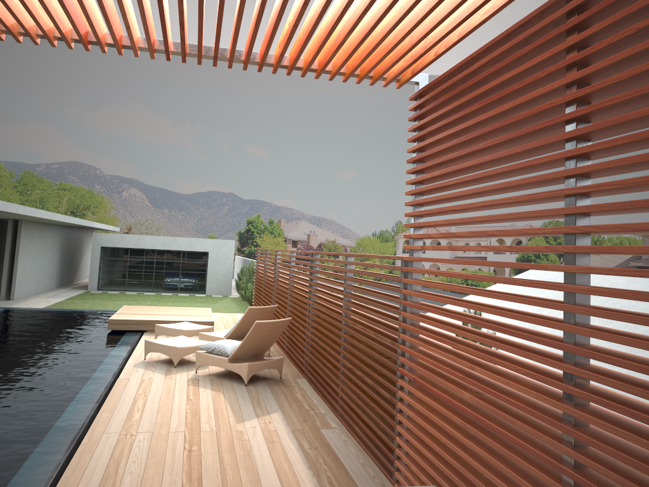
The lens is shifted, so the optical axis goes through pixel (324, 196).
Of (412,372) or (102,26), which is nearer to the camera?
(102,26)

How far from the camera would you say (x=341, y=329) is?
6.31 metres

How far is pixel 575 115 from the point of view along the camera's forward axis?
248cm

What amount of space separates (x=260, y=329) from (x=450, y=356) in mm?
4141

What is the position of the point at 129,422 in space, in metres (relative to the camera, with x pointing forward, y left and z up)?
(5.42, 1.89, -2.19)

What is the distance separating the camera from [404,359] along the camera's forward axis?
166 inches

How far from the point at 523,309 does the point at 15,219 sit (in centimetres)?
1830

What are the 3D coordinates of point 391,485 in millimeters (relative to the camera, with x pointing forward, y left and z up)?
(4267, -514, -2200)

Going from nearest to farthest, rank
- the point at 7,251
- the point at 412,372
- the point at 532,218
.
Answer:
1. the point at 532,218
2. the point at 412,372
3. the point at 7,251

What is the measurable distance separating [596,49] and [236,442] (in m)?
4.33

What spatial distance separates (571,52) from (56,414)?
562 cm

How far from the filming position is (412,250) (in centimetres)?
431

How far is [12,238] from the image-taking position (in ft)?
68.9

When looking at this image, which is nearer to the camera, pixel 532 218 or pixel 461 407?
pixel 532 218

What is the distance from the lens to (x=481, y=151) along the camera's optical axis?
3.40 m

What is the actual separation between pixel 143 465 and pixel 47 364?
416 centimetres

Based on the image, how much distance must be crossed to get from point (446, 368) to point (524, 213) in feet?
4.11

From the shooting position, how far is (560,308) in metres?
2.48

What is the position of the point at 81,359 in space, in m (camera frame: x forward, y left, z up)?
(8.17, 3.55, -2.38)

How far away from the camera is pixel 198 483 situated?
412 cm

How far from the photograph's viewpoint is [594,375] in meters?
2.25

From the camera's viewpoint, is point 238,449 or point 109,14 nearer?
point 109,14

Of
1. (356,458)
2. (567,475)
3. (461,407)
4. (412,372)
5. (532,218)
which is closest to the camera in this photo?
(567,475)
